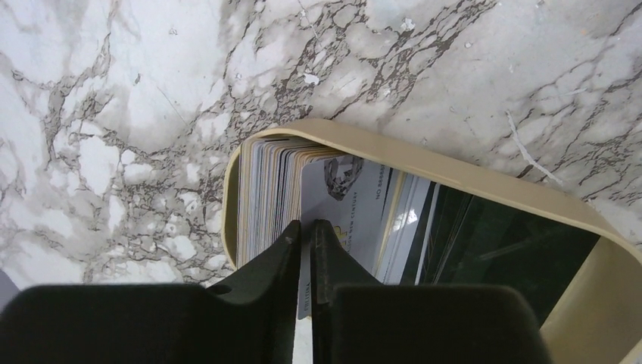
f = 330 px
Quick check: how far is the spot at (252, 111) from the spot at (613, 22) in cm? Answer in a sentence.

My estimate is 17.3cm.

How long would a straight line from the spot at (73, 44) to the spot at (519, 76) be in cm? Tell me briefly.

Close to 28.4cm.

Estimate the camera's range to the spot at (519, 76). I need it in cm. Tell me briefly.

14.5cm or so.

